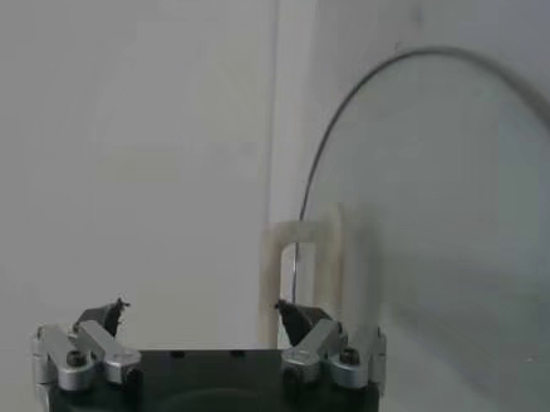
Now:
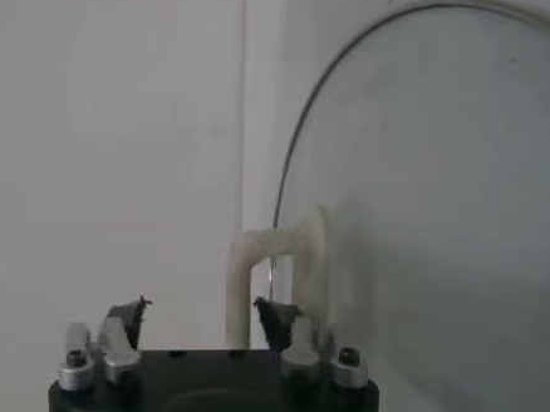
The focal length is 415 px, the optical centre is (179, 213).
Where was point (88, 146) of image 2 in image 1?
[135, 154]
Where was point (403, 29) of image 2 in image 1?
[408, 66]
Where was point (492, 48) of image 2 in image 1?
[467, 84]
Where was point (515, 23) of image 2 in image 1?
[481, 68]
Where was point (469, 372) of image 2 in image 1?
[449, 323]
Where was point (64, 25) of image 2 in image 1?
[120, 50]
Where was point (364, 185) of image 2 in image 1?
[377, 187]
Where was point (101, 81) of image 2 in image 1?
[149, 98]
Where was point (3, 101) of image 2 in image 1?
[65, 113]
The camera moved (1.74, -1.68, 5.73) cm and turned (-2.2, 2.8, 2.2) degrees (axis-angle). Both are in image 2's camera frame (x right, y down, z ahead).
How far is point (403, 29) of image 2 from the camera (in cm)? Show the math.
In image 1: (408, 66)
Lens distortion: small
Corrected for the turn = (408, 66) rotated by (2.2, -2.8, -2.2) degrees = (379, 43)
Disparity in x = 379 - 403 = -24 px
Pixels from centre = 379 - 179 = 200 px
Depth = (focal length * move right - pixels from centre * move ahead) / disparity = (415 * 1.74 - 200 * 5.73) / (-24) = (722.1 - 1146) / (-24) = -423.9 / (-24) = 17.7 cm
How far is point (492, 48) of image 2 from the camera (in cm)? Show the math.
In image 1: (467, 84)
Lens distortion: small
Corrected for the turn = (467, 84) rotated by (2.2, -2.8, -2.2) degrees = (436, 60)
Disparity in x = 436 - 492 = -56 px
Pixels from centre = 436 - 179 = 257 px
Depth = (focal length * move right - pixels from centre * move ahead) / disparity = (415 * 1.74 - 257 * 5.73) / (-56) = (722.1 - 1472.61) / (-56) = -750.51 / (-56) = 13.4 cm
